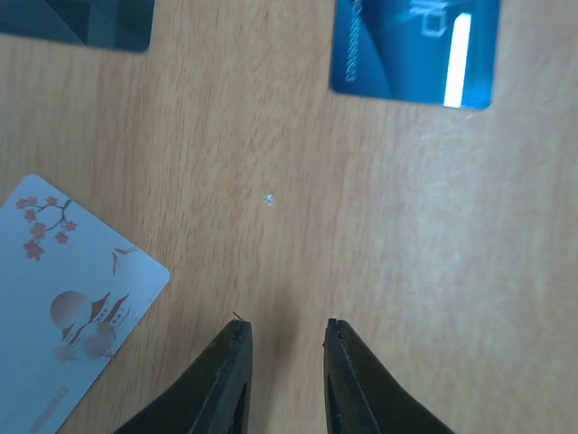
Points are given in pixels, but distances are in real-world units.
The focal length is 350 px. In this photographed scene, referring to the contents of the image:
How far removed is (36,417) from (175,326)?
0.171ft

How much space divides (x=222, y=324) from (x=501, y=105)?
116 millimetres

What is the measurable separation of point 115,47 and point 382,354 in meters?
0.13

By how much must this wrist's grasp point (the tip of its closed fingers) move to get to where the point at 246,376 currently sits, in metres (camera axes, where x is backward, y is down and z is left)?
(-0.002, 0.011, 0.012)

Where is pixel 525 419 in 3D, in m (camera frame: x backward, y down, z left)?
(-0.120, 0.071, -0.082)

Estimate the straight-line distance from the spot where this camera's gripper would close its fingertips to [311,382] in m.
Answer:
0.03

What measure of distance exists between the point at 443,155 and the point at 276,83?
0.194 ft

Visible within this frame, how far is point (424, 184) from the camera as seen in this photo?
0.378ft

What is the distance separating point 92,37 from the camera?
0.11 m

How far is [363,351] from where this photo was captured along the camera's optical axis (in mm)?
74

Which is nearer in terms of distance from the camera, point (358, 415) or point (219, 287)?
point (358, 415)

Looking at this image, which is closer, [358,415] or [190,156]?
[358,415]

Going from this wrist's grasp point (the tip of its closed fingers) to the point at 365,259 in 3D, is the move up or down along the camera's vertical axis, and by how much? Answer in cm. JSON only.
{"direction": "up", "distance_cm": 1.9}

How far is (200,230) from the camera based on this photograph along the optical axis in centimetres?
11.2

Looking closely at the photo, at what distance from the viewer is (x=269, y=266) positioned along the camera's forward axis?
0.11m

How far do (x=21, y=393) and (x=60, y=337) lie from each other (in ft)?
0.07

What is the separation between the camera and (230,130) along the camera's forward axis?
4.38 inches

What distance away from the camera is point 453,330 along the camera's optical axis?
0.12 metres

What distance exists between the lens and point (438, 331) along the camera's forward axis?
0.12 meters

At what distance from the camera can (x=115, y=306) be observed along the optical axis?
0.11 m

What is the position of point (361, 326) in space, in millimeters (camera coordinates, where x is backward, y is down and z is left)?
(-116, 37, -25)

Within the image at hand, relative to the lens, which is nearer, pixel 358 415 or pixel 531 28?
pixel 358 415

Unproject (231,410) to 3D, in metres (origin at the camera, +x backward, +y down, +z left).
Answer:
(-0.076, 0.043, 0.012)

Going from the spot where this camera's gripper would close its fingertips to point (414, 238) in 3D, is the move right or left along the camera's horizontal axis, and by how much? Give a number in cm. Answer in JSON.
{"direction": "right", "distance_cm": 4.2}
